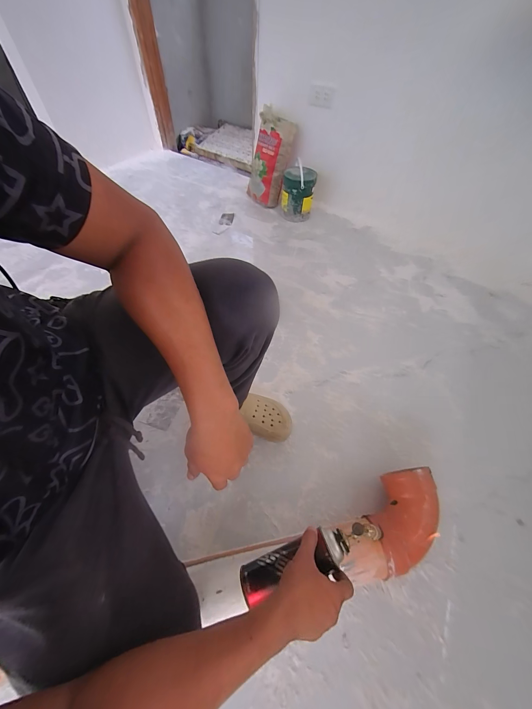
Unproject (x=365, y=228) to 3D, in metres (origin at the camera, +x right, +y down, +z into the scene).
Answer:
(0.558, -0.704, 1.454)

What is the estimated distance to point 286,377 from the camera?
2.861 ft

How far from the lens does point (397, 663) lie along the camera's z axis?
504 mm

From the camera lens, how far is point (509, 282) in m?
1.656

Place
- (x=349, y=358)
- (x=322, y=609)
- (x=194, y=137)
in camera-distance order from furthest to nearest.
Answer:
(x=194, y=137) > (x=349, y=358) > (x=322, y=609)

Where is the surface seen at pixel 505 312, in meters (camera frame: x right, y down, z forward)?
(1.046, -0.181, 1.139)

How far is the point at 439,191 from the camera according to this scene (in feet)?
4.630

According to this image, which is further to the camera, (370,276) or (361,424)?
(370,276)

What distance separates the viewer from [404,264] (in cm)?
125.6

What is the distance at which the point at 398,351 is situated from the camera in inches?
37.29

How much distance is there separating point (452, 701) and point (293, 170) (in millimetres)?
1805

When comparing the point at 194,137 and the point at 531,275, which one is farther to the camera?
the point at 194,137

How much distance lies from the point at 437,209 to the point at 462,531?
5.148ft

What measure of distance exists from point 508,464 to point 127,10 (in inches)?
113.86

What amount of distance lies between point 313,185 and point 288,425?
3.873 feet

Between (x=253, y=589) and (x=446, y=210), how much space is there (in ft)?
6.276

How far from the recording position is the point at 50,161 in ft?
0.664

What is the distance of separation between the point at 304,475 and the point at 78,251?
674mm

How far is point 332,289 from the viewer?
1126 millimetres

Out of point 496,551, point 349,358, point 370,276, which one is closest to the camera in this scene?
point 496,551

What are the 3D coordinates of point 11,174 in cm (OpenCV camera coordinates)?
(-18.0, -12.8, 18.5)

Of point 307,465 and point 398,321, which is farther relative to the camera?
point 398,321

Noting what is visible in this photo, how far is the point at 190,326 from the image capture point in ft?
1.007
